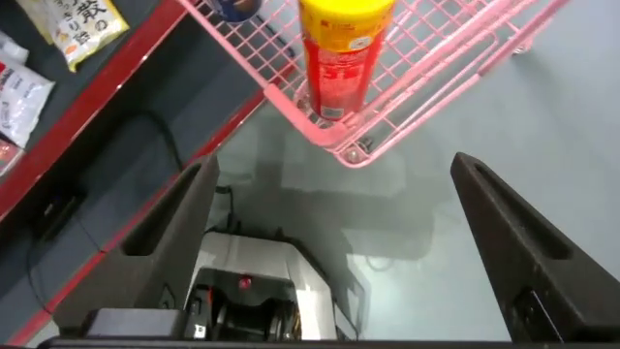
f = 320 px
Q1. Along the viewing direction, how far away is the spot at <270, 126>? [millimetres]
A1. 1029

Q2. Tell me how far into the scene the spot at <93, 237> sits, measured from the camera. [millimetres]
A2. 1104

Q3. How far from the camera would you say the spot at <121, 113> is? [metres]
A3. 1.050

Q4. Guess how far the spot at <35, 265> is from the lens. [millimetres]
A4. 1151

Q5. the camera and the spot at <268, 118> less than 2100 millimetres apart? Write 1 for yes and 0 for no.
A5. 1

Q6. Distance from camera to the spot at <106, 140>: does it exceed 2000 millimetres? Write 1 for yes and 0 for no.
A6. 0

